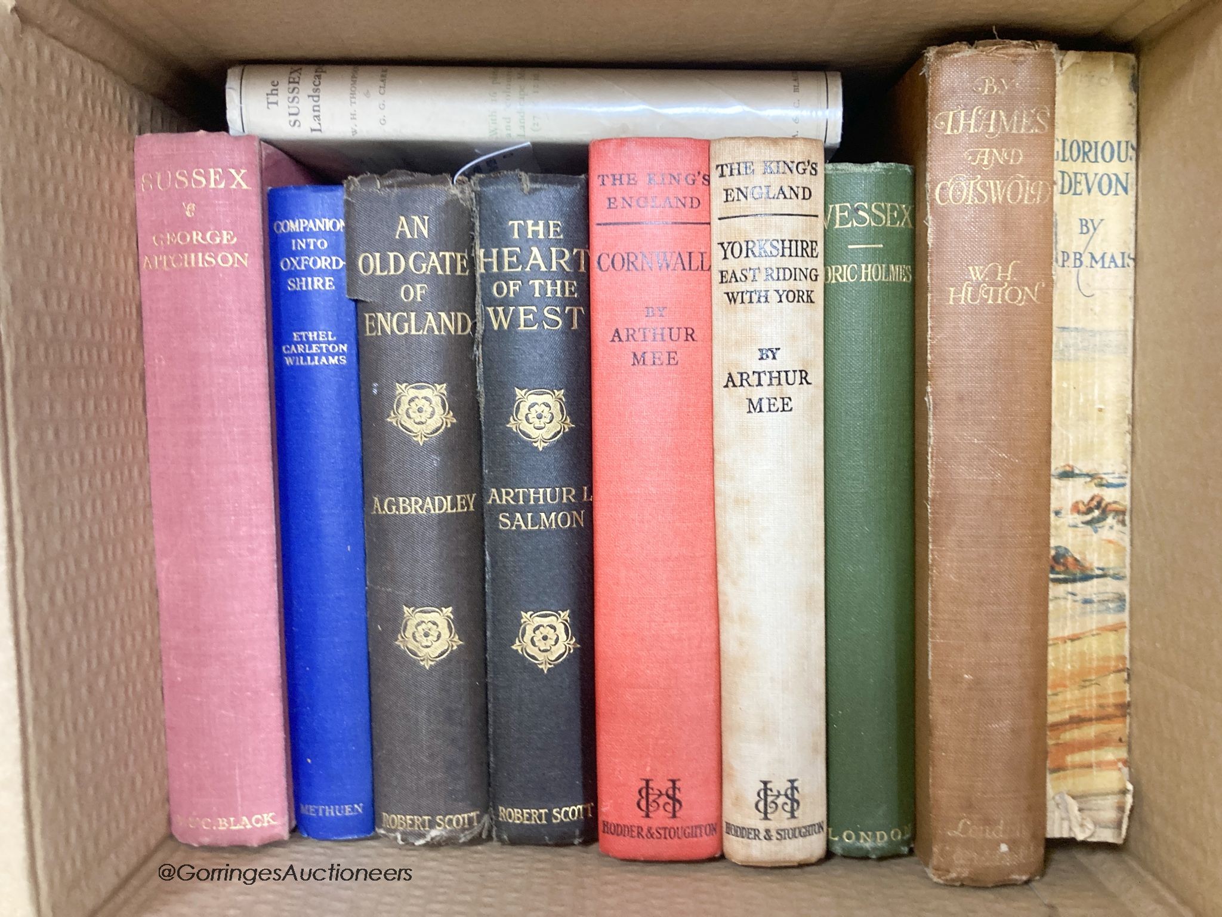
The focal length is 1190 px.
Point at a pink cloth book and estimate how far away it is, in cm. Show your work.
Position in the image: (214, 479)
Endpoints: (199, 137), (229, 842)
Span in pixels = √((229 - 199)² + (842 - 137)²) = 706 px
True span ≈ 20.6 cm
Depth = focal length · true span / span in pixels = 1190 · 20.6 / 706 = 34.7 cm
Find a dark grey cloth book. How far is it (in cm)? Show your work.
Position in the image: (423, 505)
Endpoints: (409, 172), (433, 843)
Span in pixels = √((433 - 409)² + (843 - 172)²) = 671 px
True span ≈ 19.6 cm
Depth = focal length · true span / span in pixels = 1190 · 19.6 / 671 = 34.8 cm
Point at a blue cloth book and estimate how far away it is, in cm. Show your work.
Position in the image: (321, 514)
Endpoints: (307, 186), (336, 836)
Span in pixels = √((336 - 307)² + (836 - 186)²) = 651 px
True span ≈ 19.4 cm
Depth = focal length · true span / span in pixels = 1190 · 19.4 / 651 = 35.5 cm
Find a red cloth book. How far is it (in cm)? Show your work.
Position in the image: (653, 500)
Endpoints: (648, 138), (657, 857)
Span in pixels = √((657 - 648)² + (857 - 138)²) = 719 px
True span ≈ 20.5 cm
Depth = focal length · true span / span in pixels = 1190 · 20.5 / 719 = 33.9 cm
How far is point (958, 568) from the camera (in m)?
0.332
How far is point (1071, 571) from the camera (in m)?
0.348
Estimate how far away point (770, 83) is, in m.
0.360
